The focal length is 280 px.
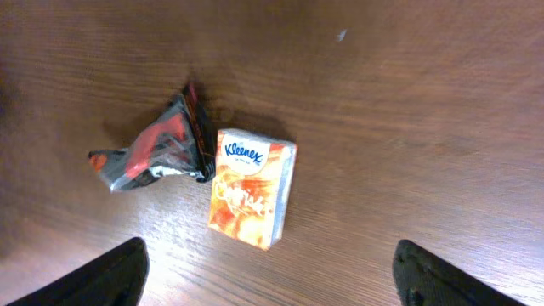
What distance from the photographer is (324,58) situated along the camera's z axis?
0.18 meters

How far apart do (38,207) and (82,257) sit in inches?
3.81

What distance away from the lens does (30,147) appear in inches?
13.68

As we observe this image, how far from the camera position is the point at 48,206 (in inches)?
13.85

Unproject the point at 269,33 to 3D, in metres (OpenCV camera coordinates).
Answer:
(0.000, -0.083, 0.194)

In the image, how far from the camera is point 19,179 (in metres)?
0.37

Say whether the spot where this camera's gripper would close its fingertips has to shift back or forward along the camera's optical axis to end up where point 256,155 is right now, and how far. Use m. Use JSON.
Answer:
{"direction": "forward", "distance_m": 0.081}

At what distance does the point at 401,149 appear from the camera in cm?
17.2

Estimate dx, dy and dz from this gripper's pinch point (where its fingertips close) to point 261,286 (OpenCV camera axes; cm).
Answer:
(-0.7, 8.0, 14.0)

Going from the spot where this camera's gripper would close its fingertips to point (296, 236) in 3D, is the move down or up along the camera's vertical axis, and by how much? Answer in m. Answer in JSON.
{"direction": "down", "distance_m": 0.030}

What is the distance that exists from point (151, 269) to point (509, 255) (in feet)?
0.99

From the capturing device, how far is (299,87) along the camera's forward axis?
192mm

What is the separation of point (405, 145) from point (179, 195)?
193 millimetres

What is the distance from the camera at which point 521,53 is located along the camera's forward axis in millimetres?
141

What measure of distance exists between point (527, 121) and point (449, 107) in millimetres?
37

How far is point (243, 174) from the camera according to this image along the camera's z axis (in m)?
0.18

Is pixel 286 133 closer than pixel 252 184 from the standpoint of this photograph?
No

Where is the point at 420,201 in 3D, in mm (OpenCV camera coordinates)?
(95, 31, 172)

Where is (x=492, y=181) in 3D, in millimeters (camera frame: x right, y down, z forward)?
(127, 17, 155)

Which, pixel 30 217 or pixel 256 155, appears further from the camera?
pixel 30 217

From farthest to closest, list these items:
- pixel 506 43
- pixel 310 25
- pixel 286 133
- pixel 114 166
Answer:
pixel 114 166 > pixel 286 133 > pixel 310 25 > pixel 506 43

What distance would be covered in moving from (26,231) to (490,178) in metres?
0.53

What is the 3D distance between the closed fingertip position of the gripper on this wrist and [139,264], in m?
0.04

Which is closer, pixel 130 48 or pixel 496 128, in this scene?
pixel 496 128

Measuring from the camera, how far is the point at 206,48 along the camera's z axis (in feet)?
0.71

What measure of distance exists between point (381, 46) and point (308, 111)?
6.0 cm

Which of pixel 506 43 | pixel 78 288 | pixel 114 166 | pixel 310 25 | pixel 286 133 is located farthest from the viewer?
pixel 114 166
